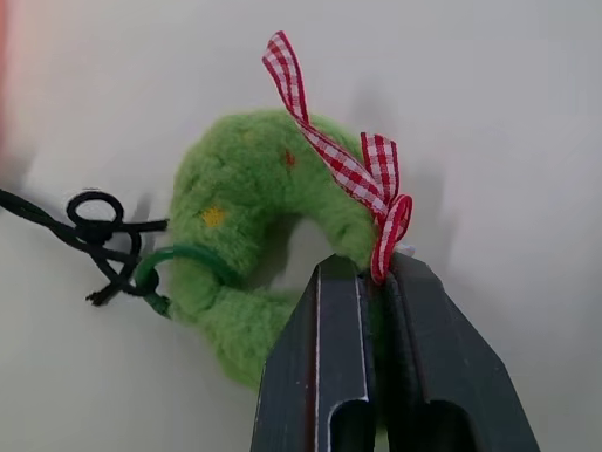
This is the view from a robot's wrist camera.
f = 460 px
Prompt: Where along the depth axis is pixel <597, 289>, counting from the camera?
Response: Approximately 100 mm

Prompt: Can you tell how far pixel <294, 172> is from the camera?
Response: Approximately 105 mm

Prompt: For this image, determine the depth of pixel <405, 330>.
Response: Approximately 67 mm

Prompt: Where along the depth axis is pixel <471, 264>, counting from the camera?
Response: Approximately 107 mm

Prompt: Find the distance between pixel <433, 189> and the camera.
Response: Approximately 117 mm

